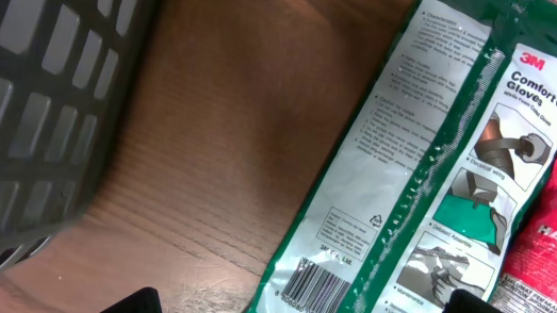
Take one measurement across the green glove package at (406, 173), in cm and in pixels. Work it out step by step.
Actual span ≈ 12.7 cm
Edge pixels: (341, 138), (512, 230)
Span in pixels = √((512 − 341)² + (230 − 138)²) = 194 px
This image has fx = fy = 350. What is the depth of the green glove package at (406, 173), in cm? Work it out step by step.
Distance from the camera = focal length × actual span ÷ span in pixels = 350 × 12.7 ÷ 194 = 22.9 cm
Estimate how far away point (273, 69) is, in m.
0.240
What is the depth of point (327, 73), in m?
0.241
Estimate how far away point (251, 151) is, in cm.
23.8
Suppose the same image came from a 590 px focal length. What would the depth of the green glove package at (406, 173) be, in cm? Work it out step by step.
Distance from the camera = focal length × actual span ÷ span in pixels = 590 × 12.7 ÷ 194 = 38.6 cm
